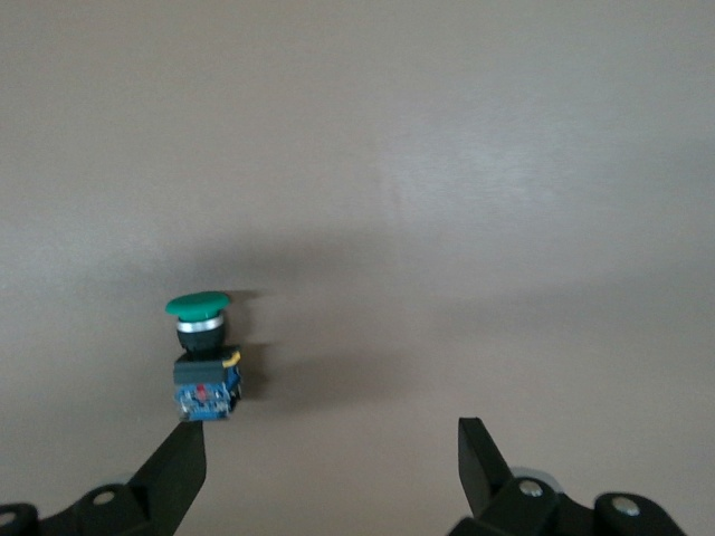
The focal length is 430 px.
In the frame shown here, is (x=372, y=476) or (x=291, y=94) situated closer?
(x=291, y=94)

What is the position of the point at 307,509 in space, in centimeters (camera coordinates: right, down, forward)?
(-3.8, 17.3, 31.0)

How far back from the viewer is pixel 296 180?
282 mm

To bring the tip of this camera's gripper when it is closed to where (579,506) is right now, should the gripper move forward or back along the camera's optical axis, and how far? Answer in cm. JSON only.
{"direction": "back", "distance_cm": 5.8}

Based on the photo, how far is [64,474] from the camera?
312 mm

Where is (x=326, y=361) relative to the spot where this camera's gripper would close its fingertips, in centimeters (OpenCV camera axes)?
(-1.2, 0.3, 13.2)

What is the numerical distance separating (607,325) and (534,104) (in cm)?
15.3

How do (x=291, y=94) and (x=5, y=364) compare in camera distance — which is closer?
(x=291, y=94)

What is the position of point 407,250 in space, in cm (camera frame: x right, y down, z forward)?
(3.1, -1.3, 28.5)

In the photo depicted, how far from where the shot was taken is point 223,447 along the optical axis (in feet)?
1.003

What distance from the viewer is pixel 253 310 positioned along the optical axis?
0.293 metres

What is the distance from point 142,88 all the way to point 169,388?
20.2 cm

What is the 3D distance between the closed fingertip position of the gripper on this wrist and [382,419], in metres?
0.145

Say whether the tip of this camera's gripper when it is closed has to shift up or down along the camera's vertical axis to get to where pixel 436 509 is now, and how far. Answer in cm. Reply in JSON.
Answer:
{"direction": "down", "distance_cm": 11.2}

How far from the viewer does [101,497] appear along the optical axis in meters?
0.103

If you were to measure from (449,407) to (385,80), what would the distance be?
220 mm

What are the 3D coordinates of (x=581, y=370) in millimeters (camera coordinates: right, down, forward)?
(150, 68, 290)

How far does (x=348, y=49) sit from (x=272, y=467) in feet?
0.943

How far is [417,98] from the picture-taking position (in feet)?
0.897

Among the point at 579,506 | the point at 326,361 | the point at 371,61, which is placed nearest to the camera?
the point at 579,506

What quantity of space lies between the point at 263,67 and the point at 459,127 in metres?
0.131

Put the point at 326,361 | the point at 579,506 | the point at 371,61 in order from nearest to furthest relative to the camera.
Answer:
the point at 579,506, the point at 371,61, the point at 326,361

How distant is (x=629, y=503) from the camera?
3.74 inches

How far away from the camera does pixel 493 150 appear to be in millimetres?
275

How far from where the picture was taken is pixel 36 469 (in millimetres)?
312

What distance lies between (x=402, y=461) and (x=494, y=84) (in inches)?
10.23
